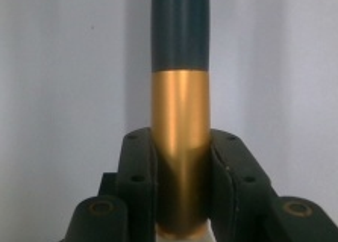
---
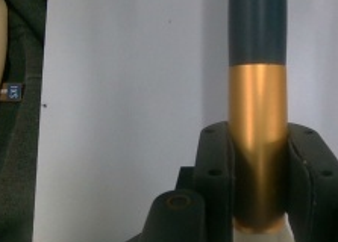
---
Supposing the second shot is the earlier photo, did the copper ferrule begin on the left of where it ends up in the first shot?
no
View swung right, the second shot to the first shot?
yes
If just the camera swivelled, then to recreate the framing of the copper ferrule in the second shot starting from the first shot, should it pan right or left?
left
